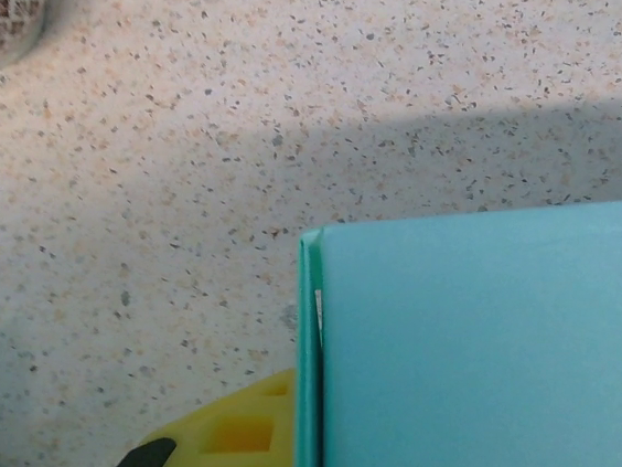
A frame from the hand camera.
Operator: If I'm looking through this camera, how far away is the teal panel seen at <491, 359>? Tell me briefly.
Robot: Estimated at 5.0 centimetres.
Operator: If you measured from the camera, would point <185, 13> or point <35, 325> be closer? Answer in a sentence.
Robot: The nearer one is point <35, 325>.
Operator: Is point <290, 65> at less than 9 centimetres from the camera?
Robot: no
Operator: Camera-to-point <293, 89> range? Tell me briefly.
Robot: Looks like 18.3 centimetres.
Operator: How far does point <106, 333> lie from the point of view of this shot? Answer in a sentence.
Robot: I'd estimate 16.2 centimetres.
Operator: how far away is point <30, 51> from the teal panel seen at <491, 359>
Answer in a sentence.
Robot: It comes to 23.3 centimetres.
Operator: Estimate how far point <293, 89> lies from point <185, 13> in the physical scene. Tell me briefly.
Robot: About 6.6 centimetres apart.
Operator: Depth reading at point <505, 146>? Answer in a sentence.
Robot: I'd say 16.8 centimetres.
